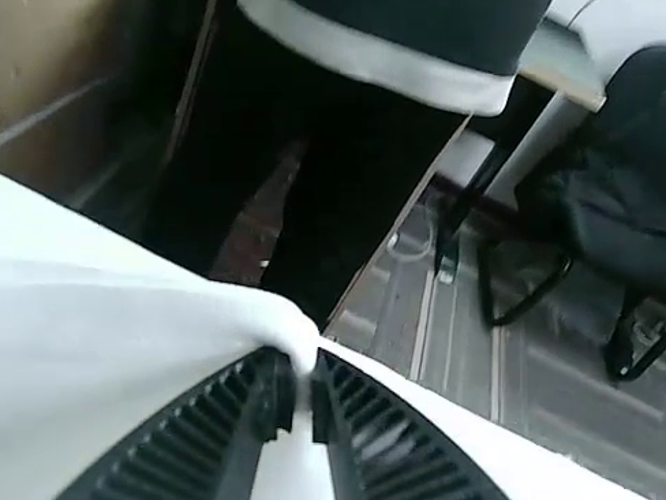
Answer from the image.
From the camera, how far is point [115, 144], in meters? Number only. -> 1.71
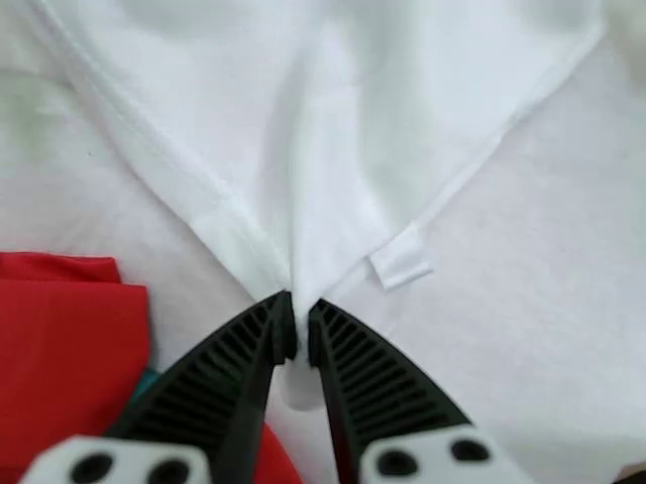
From the camera, how far is point [421, 341], in meters? Number only. -> 0.17
